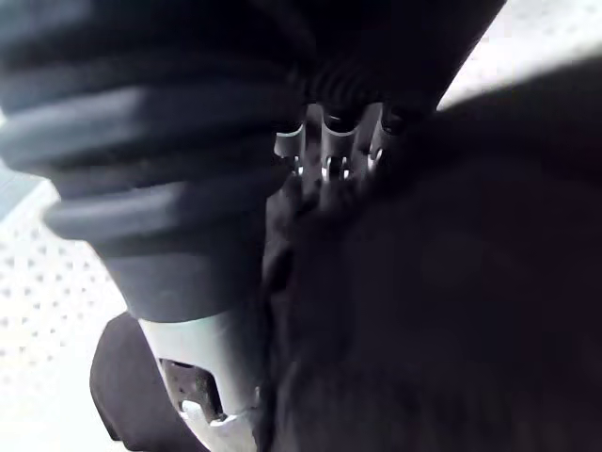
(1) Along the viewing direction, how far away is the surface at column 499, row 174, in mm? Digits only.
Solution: 131
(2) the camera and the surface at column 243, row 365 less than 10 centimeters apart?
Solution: Yep.
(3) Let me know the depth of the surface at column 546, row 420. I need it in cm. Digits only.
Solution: 8.4
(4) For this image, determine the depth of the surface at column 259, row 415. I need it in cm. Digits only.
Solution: 7.4
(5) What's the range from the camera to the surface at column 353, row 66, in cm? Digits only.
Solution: 6.4
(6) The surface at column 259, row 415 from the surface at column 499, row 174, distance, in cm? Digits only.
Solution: 14.1
